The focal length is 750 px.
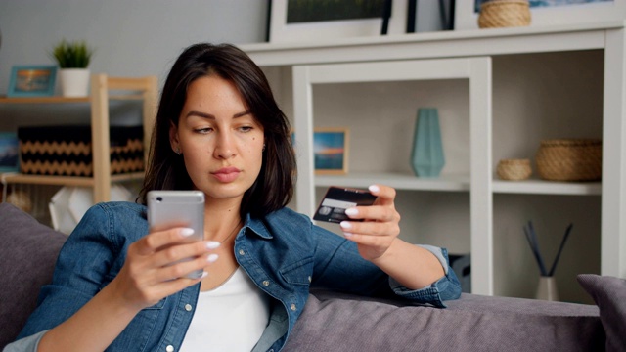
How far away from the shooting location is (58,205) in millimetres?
3145

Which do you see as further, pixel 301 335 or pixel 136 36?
pixel 136 36

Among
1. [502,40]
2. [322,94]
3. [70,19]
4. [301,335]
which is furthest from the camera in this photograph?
[70,19]

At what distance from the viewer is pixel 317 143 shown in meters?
2.70

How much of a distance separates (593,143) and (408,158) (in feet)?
2.34

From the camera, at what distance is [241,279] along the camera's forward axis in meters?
1.17

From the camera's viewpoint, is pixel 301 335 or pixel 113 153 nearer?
pixel 301 335

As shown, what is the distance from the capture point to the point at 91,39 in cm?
334

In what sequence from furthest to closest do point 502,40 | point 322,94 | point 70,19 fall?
point 70,19 → point 322,94 → point 502,40

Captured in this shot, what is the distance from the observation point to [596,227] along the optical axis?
8.04ft

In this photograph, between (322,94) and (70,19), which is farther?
(70,19)

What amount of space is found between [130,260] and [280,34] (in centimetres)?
199

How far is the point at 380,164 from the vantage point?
9.02 feet

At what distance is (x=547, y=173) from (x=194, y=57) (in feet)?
4.63

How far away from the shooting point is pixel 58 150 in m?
3.08

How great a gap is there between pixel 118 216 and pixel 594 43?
142 centimetres

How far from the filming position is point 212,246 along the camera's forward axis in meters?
0.79

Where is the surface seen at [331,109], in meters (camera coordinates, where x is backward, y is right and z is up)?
(-2.80, 0.07, 0.25)

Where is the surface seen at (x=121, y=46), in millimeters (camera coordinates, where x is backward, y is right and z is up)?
(-3252, -824, 558)

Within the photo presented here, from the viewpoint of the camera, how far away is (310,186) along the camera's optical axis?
240cm

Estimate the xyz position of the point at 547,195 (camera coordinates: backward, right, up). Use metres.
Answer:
(-2.51, 0.78, -0.06)

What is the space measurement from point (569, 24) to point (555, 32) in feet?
0.16

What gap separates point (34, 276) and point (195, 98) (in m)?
0.42
